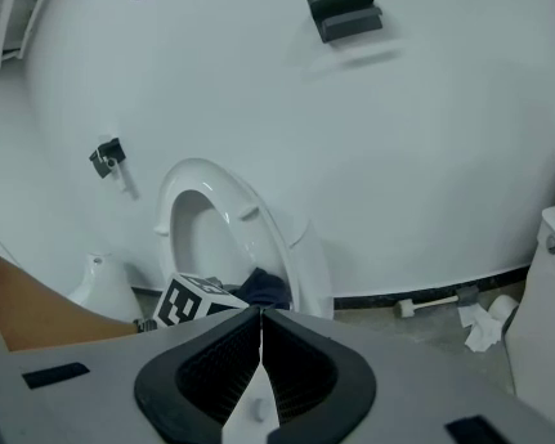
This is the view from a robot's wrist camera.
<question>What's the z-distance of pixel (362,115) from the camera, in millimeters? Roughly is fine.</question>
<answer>473 millimeters</answer>
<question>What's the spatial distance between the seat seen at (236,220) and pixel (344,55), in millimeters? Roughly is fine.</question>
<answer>508 millimeters</answer>
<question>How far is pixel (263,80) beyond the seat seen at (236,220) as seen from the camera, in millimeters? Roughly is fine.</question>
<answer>130 millimeters</answer>
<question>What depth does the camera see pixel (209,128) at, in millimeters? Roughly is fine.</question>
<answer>598 millimeters</answer>
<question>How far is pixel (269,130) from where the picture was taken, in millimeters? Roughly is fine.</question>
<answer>558 millimeters</answer>
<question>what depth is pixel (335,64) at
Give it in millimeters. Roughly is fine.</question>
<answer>422 millimeters</answer>
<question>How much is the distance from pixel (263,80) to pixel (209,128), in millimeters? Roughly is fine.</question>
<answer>243 millimeters</answer>
